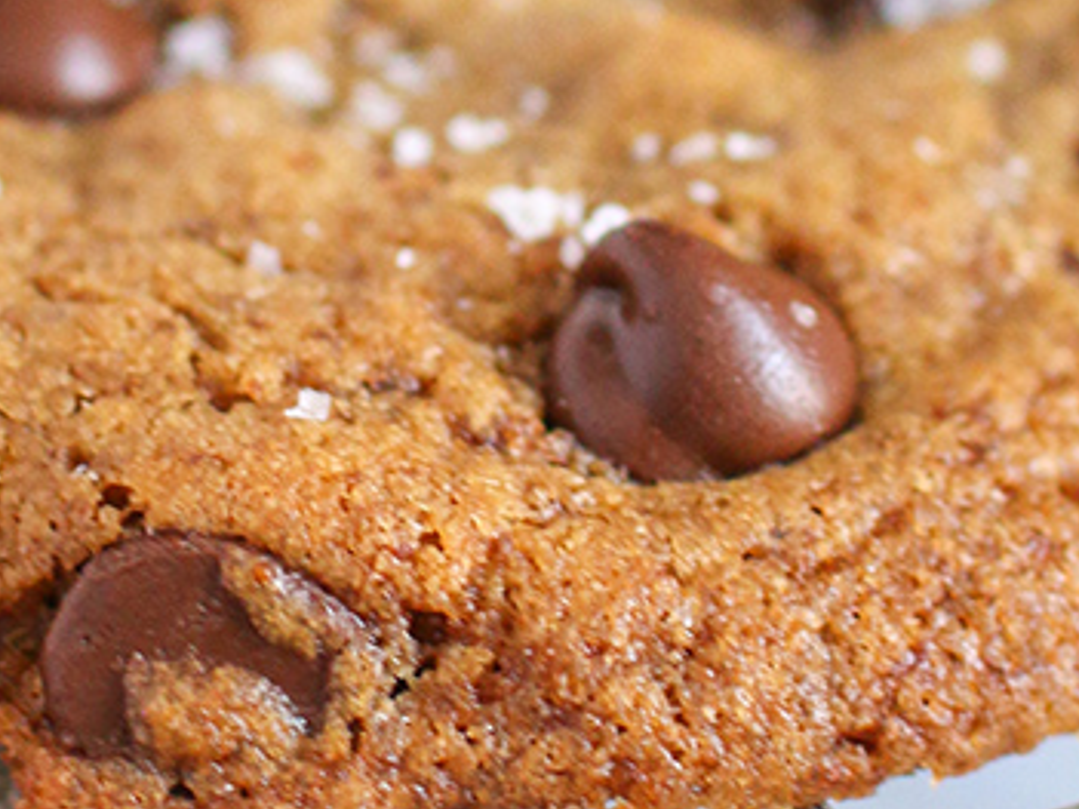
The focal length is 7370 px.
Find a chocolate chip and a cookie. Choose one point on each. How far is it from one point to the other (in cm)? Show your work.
Chocolate chip: pixel (693, 358), depth ≈ 25.2 cm
Cookie: pixel (431, 238), depth ≈ 26.0 cm
Difference across the image ≈ 1.0 cm
Depth difference = 26.0 - 25.2 = 0.8 cm
Distance = sqrt(difference across the image^2 + depth difference^2) = sqrt(1.0^2 + 0.8^2) = 1.3 cm
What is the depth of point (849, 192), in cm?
26.3
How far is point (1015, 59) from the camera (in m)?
0.27
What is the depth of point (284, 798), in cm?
24.4
